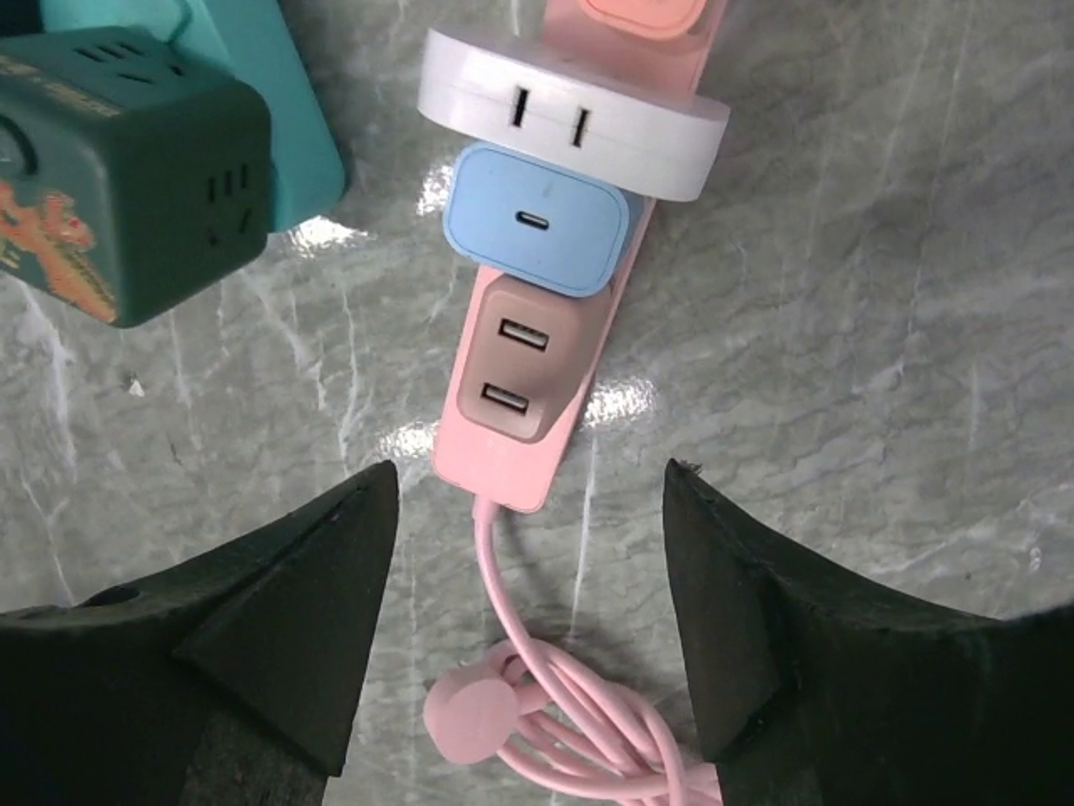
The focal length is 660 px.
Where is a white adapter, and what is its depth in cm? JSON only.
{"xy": [505, 91], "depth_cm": 12.7}
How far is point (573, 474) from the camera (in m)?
0.256
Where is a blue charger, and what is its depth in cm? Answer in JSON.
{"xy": [549, 225], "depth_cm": 14.9}
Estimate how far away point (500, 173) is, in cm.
14.8
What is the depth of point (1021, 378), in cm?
20.3
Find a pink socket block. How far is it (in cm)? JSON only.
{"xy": [509, 471], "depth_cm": 23.0}
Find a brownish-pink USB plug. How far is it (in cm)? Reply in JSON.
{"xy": [534, 343], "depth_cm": 16.0}
